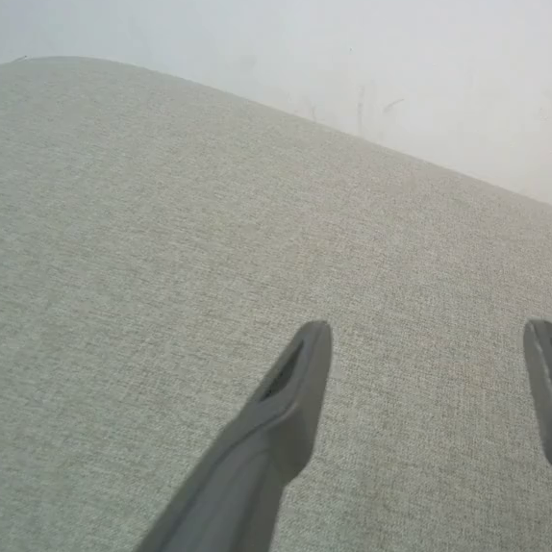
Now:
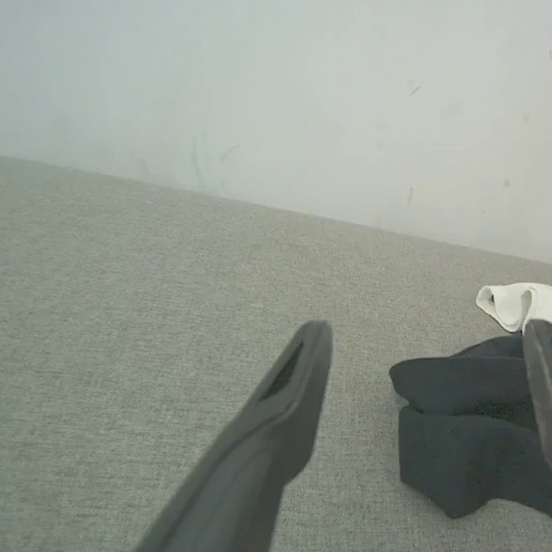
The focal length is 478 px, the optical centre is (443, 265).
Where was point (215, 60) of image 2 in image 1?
[396, 10]
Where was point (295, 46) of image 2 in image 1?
[475, 2]
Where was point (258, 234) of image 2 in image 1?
[425, 185]
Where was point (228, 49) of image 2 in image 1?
[409, 0]
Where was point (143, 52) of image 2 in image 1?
out of view
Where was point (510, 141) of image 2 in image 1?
out of view
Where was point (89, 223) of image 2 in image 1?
[281, 153]
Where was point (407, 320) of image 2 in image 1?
out of view
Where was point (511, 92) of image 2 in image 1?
out of view
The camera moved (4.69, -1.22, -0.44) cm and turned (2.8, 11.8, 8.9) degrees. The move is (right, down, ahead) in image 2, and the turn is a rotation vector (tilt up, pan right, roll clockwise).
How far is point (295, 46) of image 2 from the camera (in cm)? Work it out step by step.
Match in image 1: (475, 2)
Lens distortion: small
With the camera's turn undone = (475, 2) rotated by (-2.8, -11.8, -8.9) degrees = (338, 34)
Shift in x = 338 − 295 = 43 px
Pixels from centre = 338 − 443 = -105 px
Depth = (focal length × move right − pixels from centre × move ahead) ÷ shift = (478 × 4.69 − (-105) × (-0.44)) ÷ 43 = (2241.82 − 46.2) ÷ 43 = 2195.62 ÷ 43 = 51.1 cm
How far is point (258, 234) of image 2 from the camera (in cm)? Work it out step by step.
Match in image 1: (425, 185)
Lens distortion: small
With the camera's turn undone = (425, 185) rotated by (-2.8, -11.8, -8.9) degrees = (314, 218)
Shift in x = 314 − 258 = 56 px
Pixels from centre = 314 − 443 = -129 px
Depth = (focal length × move right − pixels from centre × move ahead) ÷ shift = (478 × 4.69 − (-129) × (-0.44)) ÷ 56 = (2241.82 − 56.76) ÷ 56 = 2185.06 ÷ 56 = 39.0 cm
